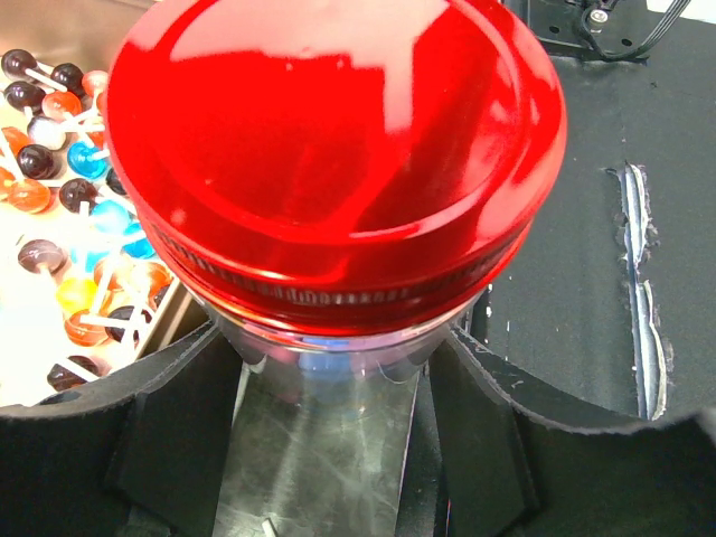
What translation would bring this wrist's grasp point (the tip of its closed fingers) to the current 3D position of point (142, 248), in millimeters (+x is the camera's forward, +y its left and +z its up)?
(21, 78, 26)

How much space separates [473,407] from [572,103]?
7.84 inches

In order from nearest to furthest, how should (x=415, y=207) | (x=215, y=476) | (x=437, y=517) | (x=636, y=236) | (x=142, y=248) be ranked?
(x=415, y=207) < (x=215, y=476) < (x=437, y=517) < (x=142, y=248) < (x=636, y=236)

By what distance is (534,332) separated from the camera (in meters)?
0.175

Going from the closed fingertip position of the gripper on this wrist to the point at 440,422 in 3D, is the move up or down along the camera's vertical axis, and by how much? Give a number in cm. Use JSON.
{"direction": "down", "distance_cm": 2.7}

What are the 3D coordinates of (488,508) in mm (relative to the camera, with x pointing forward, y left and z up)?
(83, -25, -45)

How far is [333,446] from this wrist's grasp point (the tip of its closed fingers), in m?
0.045

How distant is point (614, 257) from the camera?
0.190 m

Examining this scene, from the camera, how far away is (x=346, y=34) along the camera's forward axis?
0.065 m

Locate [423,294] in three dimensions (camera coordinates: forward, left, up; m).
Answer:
(0.057, -0.009, -0.003)

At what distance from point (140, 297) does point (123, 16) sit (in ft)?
0.379

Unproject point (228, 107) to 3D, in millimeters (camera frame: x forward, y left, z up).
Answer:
(60, 18, 22)

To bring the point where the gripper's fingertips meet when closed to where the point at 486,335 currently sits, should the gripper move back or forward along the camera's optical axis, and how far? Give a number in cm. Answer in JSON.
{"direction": "forward", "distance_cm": 2.6}

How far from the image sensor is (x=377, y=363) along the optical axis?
8.4 centimetres

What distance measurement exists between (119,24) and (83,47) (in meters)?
0.033

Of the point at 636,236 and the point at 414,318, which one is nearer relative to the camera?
the point at 414,318

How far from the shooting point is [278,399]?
0.525 ft

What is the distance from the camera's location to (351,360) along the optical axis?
0.255ft

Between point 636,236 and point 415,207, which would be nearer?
point 415,207

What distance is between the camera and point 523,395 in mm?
81

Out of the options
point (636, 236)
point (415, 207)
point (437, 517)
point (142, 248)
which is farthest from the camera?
point (636, 236)

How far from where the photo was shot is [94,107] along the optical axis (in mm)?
200

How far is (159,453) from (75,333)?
0.102m

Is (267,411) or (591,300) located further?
(591,300)

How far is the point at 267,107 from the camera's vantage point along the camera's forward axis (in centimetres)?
6.0

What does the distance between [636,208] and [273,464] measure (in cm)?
19.2

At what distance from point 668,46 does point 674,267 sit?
5.75 inches
